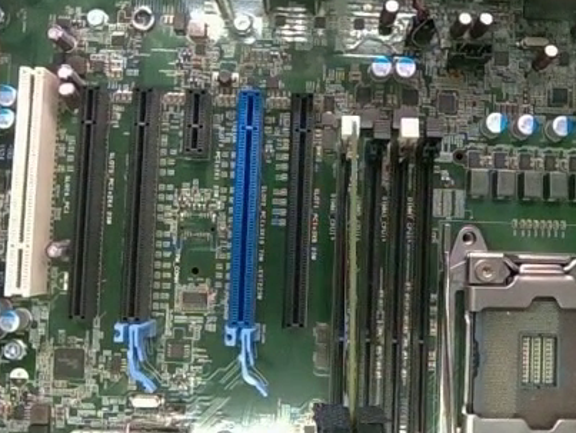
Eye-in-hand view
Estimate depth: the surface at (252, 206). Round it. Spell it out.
Nine inches.
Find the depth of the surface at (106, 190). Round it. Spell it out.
Nine inches.
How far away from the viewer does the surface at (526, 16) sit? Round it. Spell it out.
Nine inches.
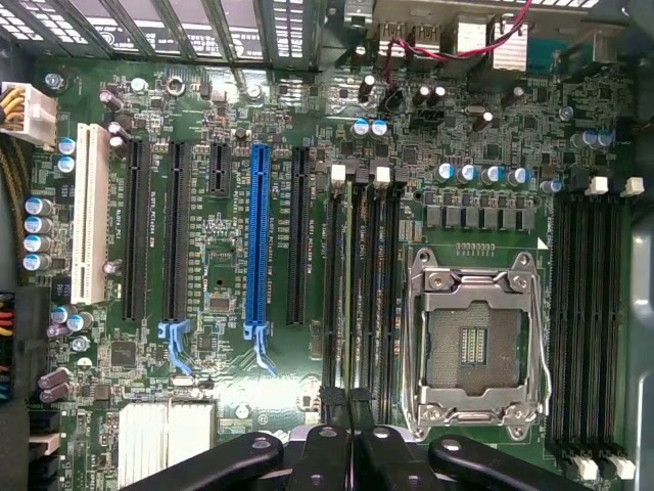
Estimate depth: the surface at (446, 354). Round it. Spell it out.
Eight inches.
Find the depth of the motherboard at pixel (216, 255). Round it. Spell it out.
Eight inches.
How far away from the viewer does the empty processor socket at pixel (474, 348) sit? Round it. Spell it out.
Nine inches.
